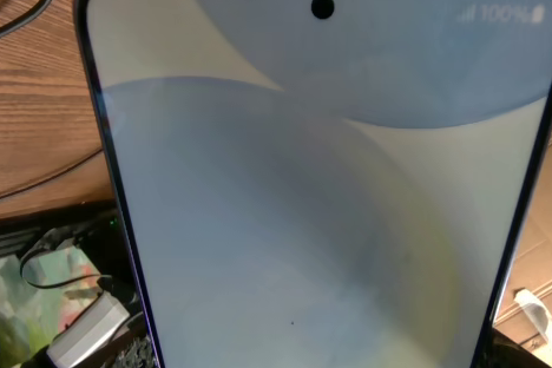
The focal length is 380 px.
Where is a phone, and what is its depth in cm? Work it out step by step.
Location: (326, 122)
Edges: (119, 206), (526, 206)
Span in pixels = 526 - 119 = 407 px
Physical span ≈ 7.9 cm
Distance = focal length × physical span / span in pixels = 380 × 7.9 / 407 = 7.4 cm
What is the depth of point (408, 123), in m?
0.067
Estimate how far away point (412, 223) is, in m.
0.076
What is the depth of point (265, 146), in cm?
7.0
